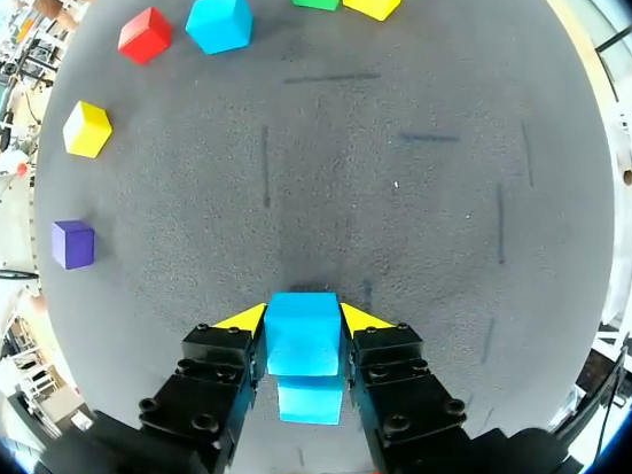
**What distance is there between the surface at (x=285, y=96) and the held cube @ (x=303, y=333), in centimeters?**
11.4 centimeters

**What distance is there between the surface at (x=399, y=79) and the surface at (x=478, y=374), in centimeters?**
19.6 centimeters

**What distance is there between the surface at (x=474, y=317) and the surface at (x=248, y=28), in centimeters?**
22.1 centimeters

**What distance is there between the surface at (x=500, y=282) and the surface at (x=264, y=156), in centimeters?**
15.4 centimeters

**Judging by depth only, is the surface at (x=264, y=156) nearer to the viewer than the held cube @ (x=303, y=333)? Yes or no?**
no

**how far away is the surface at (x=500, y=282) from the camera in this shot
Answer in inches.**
4.5 inches

